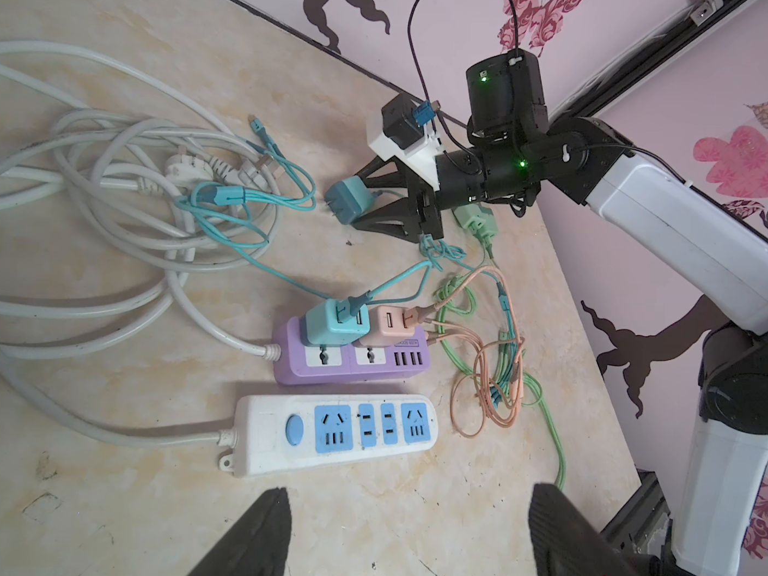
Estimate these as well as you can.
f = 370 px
**Which horizontal direction in the frame should the gripper slide to get away from the purple power strip near (x=309, y=364)?**
right

**Say the robot moves its gripper 370 mm forward in the direction it's pointing. Would the fingertips end up short of where they'd be level with the purple power strip near (x=309, y=364)? Reply YES or NO.**
NO

**In this image, should the gripper shift left or right to narrow the gap between itself and the white power strip near (x=294, y=432)?**
left

